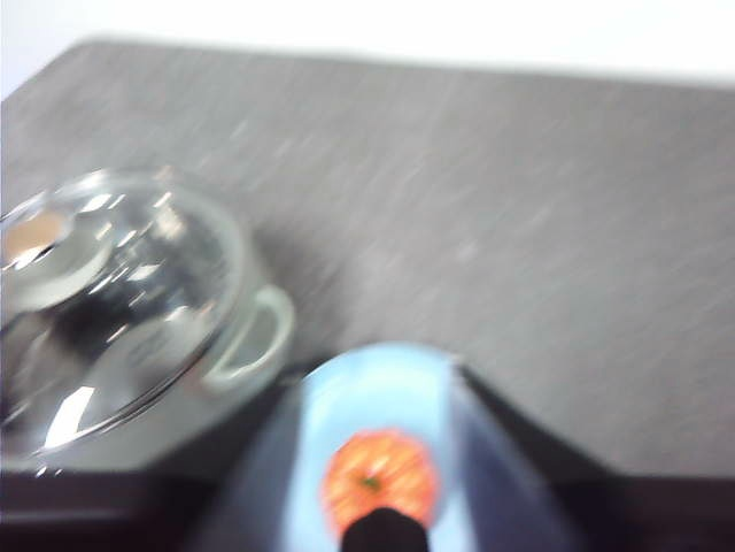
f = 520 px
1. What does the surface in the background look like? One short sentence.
It is a flat, mottled grey surface.
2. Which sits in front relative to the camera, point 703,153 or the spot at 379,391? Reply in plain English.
Weighing point 703,153 against the spot at 379,391 for camera distance, the nearer is the spot at 379,391.
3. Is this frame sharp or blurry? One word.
Blurry
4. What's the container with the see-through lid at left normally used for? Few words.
Cooking food
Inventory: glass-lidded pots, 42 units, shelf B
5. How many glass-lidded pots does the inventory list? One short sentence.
The inventory lists 42 units.
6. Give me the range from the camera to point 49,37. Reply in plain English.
In camera coordinates, point 49,37 has a depth of 929 mm.
